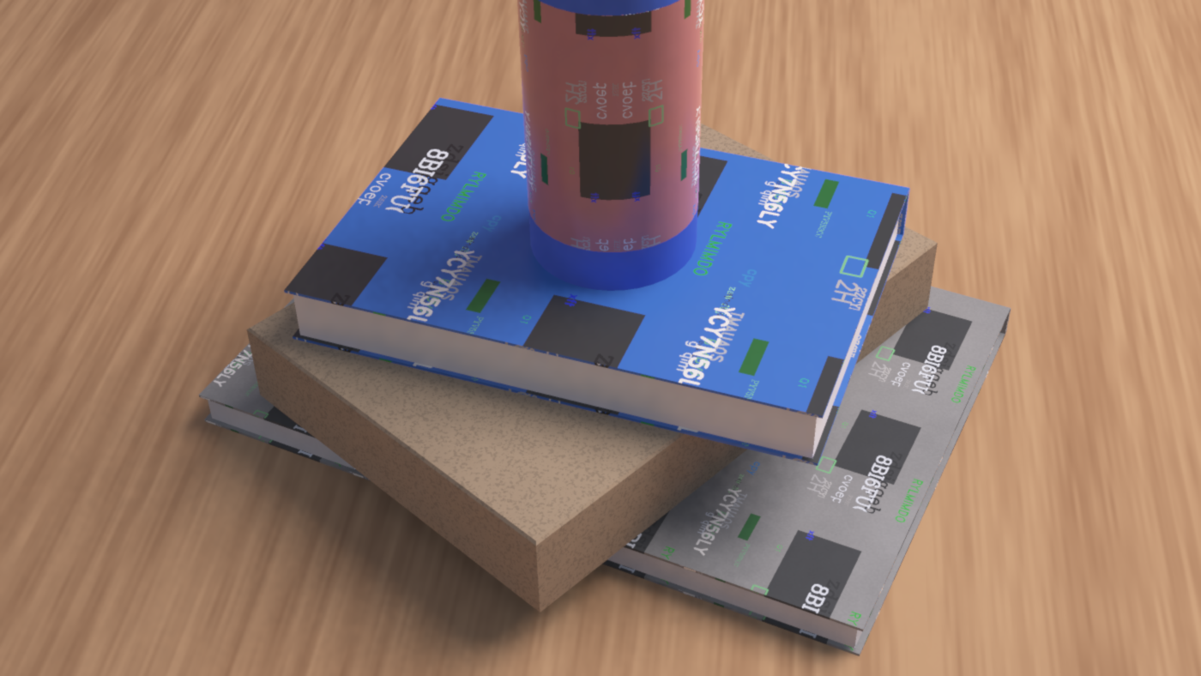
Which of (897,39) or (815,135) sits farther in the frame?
(897,39)

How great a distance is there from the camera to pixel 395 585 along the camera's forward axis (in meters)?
0.493

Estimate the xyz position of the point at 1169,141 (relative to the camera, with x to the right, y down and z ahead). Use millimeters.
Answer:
(234, -80, 666)

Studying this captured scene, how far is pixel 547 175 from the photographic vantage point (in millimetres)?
481

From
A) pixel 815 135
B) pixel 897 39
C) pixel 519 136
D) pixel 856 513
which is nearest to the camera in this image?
pixel 856 513

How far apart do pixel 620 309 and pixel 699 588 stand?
0.087m

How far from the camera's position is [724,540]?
48.8 cm

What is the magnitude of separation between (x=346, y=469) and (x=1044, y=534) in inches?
8.78

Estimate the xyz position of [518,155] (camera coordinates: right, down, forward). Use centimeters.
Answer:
(-2.8, -6.2, 55.6)

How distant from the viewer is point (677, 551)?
0.485 metres

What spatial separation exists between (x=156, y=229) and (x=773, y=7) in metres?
0.303

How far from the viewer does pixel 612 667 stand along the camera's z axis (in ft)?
1.536

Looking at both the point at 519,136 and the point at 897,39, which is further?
the point at 897,39

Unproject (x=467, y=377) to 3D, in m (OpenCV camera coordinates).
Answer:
(-0.041, 0.012, 0.499)

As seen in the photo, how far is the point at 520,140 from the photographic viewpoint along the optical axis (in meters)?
0.563

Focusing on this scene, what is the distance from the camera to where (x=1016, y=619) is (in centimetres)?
47.9

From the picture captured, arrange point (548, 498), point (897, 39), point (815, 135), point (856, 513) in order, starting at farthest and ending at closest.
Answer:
1. point (897, 39)
2. point (815, 135)
3. point (856, 513)
4. point (548, 498)

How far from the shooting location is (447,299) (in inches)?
19.59

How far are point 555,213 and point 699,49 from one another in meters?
0.066

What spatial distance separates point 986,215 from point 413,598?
28.0 centimetres

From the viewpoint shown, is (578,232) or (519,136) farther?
(519,136)

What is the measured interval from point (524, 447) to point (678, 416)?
0.152ft

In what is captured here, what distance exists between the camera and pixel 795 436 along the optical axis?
467 millimetres
